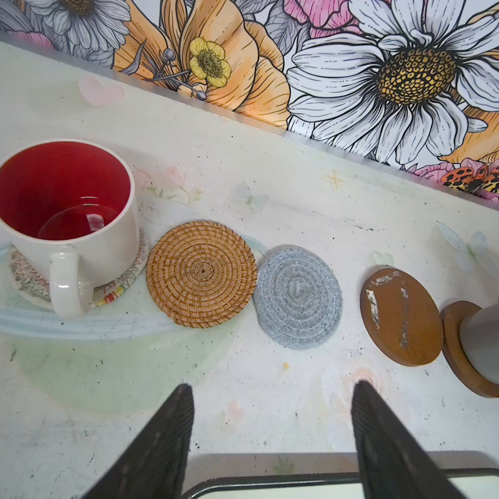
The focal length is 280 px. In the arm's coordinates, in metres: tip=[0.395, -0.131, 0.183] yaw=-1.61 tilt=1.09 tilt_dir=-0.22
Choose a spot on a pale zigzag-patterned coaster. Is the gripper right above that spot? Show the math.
Pale zigzag-patterned coaster: at (28, 281)
Where the gripper would land: (203, 426)
Gap right in the picture ≈ -0.153 m
Gap up in the picture ≈ 0.092 m
Picture right, in the arm's axes = (cos(yaw), sin(yaw)) = (cos(-1.61), sin(-1.61)) = (-0.039, -0.999)
Picture up, in the arm's axes = (-sin(yaw), cos(yaw)) = (0.999, -0.039)
Move = gap right * picture right + gap up * picture up = -0.153 * (-0.039, -0.999) + 0.092 * (0.999, -0.039) = (0.098, 0.149) m
Goal = tip + move = (0.395, -0.131) + (0.098, 0.149) = (0.493, 0.018) m
Distance to move = sqrt(0.098^2 + 0.149^2) = 0.178 m
Lined up (within 0.02 m)? 0.178 >= 0.02, so no
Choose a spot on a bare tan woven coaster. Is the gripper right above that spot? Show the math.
Bare tan woven coaster: at (201, 272)
Where the gripper would land: (203, 426)
Gap right in the picture ≈ -0.019 m
Gap up in the picture ≈ 0.123 m
Picture right, in the arm's axes = (cos(yaw), sin(yaw)) = (cos(-1.61), sin(-1.61)) = (-0.039, -0.999)
Picture up, in the arm's axes = (-sin(yaw), cos(yaw)) = (0.999, -0.039)
Move = gap right * picture right + gap up * picture up = -0.019 * (-0.039, -0.999) + 0.123 * (0.999, -0.039) = (0.124, 0.014) m
Goal = tip + move = (0.395, -0.131) + (0.124, 0.014) = (0.519, -0.117) m
Distance to move = sqrt(0.124^2 + 0.014^2) = 0.125 m
Lined up (within 0.02 m)? 0.125 >= 0.02, so no
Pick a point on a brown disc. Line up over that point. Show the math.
Brown disc: at (402, 317)
Where the gripper would land: (203, 426)
Gap right in the picture ≈ 0.216 m
Gap up in the picture ≈ 0.103 m
Picture right, in the arm's axes = (cos(yaw), sin(yaw)) = (cos(-1.61), sin(-1.61)) = (-0.039, -0.999)
Picture up, in the arm's axes = (-sin(yaw), cos(yaw)) = (0.999, -0.039)
Move = gap right * picture right + gap up * picture up = 0.216 * (-0.039, -0.999) + 0.103 * (0.999, -0.039) = (0.094, -0.220) m
Goal = tip + move = (0.395, -0.131) + (0.094, -0.220) = (0.489, -0.351) m
Distance to move = sqrt(0.094^2 + (-0.220)^2) = 0.239 m
Lined up before moving (within 0.02 m)? 0.239 >= 0.02, so no
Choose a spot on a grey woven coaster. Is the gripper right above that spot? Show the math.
Grey woven coaster: at (298, 295)
Where the gripper would land: (203, 426)
Gap right in the picture ≈ 0.086 m
Gap up in the picture ≈ 0.113 m
Picture right, in the arm's axes = (cos(yaw), sin(yaw)) = (cos(-1.61), sin(-1.61)) = (-0.039, -0.999)
Picture up, in the arm's axes = (-sin(yaw), cos(yaw)) = (0.999, -0.039)
Move = gap right * picture right + gap up * picture up = 0.086 * (-0.039, -0.999) + 0.113 * (0.999, -0.039) = (0.110, -0.090) m
Goal = tip + move = (0.395, -0.131) + (0.110, -0.090) = (0.505, -0.221) m
Distance to move = sqrt(0.110^2 + (-0.090)^2) = 0.142 m
Lined up (within 0.02 m)? 0.142 >= 0.02, so no
